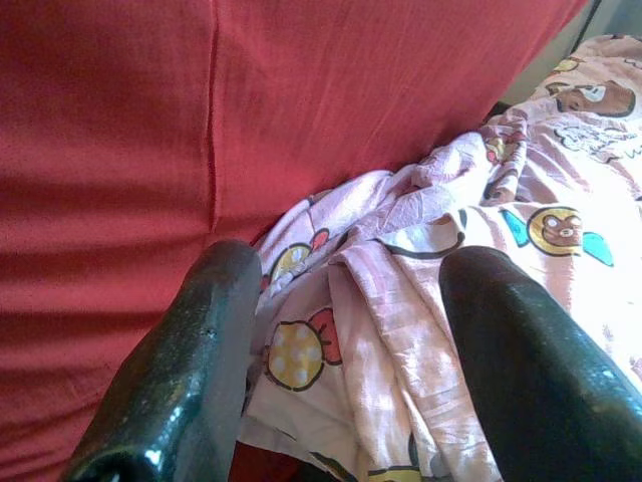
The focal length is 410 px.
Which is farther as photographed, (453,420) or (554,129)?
(554,129)

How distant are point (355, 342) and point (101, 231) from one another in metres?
0.238

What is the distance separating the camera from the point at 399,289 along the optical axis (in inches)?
15.13

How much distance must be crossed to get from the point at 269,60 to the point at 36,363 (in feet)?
0.821

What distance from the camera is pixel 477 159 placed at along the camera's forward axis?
57.3 centimetres

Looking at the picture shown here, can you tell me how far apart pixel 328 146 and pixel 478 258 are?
12.96 inches

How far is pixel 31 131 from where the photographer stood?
164 millimetres

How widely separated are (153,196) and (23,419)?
213 mm

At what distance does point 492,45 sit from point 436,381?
0.378 metres

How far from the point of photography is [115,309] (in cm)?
29.3

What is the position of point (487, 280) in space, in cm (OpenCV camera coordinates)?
(3.4, 0.8, 8.2)

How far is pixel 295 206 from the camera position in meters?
0.469

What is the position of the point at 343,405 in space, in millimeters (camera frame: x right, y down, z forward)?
(19, 151, 370)

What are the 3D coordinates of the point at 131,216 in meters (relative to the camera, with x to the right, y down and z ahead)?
(-0.114, -0.015, 0.241)

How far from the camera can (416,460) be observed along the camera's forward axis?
339 mm

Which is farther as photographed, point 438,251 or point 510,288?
point 438,251

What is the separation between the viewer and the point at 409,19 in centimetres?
31.1

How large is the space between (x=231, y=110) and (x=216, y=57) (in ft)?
0.133

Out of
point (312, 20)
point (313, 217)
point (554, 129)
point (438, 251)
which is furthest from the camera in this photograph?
point (554, 129)

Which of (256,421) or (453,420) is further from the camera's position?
(256,421)

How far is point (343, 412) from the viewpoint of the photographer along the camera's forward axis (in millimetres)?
370

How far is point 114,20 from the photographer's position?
15.4 cm

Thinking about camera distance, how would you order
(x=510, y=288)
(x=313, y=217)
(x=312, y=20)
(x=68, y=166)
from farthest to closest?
(x=313, y=217), (x=312, y=20), (x=68, y=166), (x=510, y=288)
